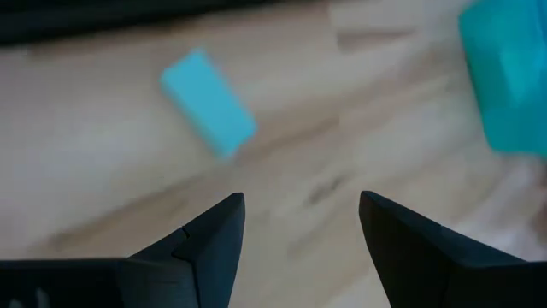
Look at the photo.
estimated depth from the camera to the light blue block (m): 0.17
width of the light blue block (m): 0.03
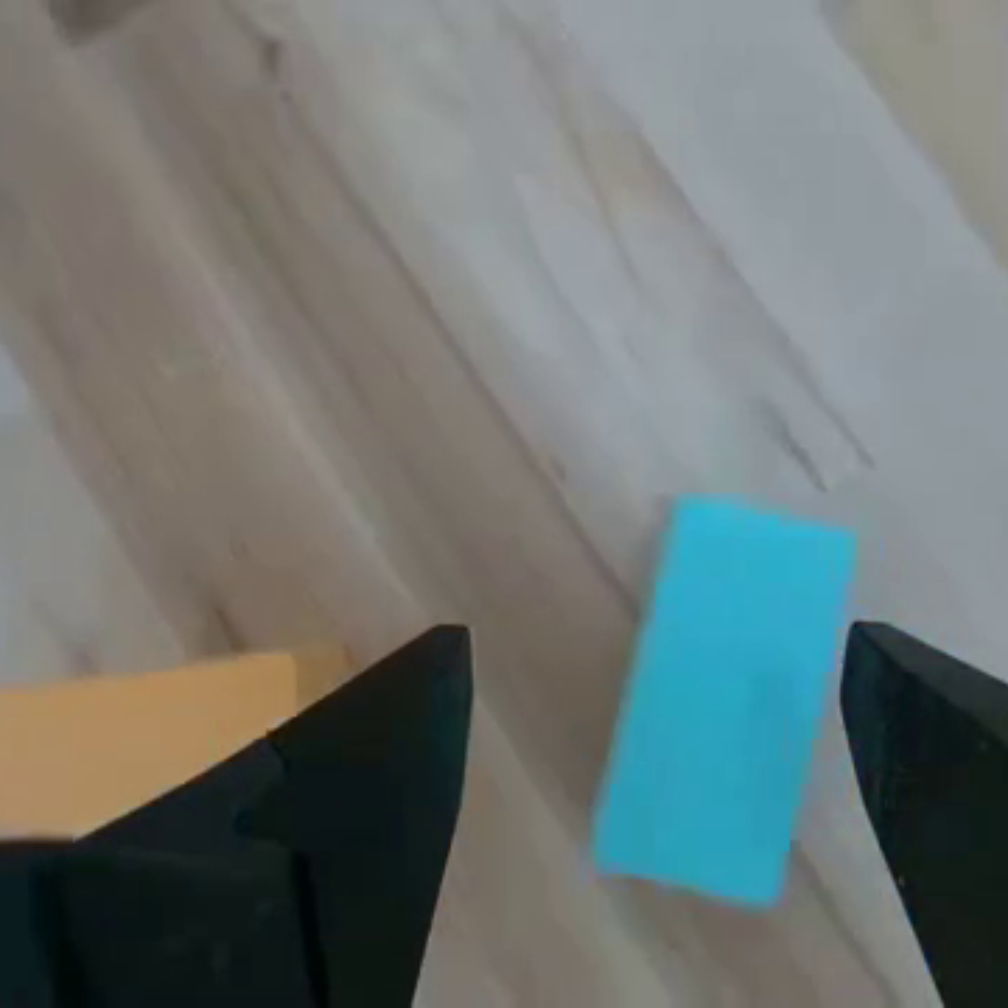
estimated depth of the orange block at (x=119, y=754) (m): 0.15
